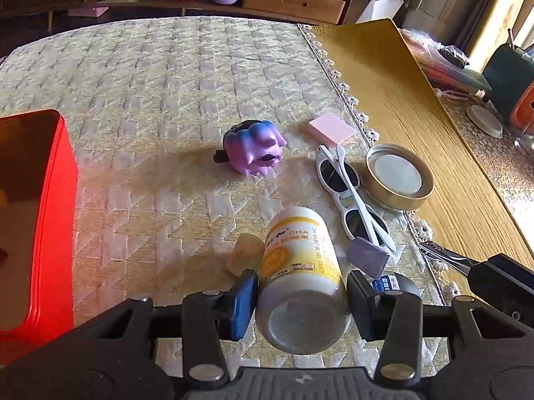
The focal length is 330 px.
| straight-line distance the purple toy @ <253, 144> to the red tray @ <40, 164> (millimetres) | 200 |
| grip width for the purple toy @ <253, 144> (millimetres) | 54 |
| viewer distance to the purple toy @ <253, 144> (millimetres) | 262 |
